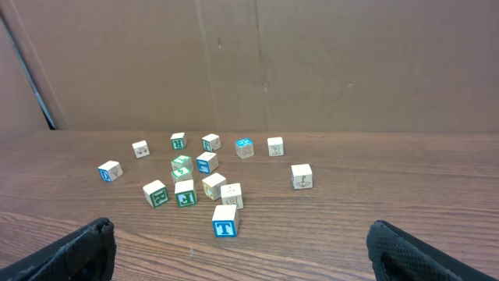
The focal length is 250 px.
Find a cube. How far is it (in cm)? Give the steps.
Position in the image: (224, 221)
Endpoints: (225, 205), (225, 236)
Size in pixels = 236 − 205 = 31 px
Actual size ≈ 4.1 cm
Depth = focal length × actual size / size in pixels = 250 × 4.1 / 31 = 33.1 cm
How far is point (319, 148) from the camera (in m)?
0.530
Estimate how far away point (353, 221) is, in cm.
34.0
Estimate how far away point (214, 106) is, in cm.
67.0
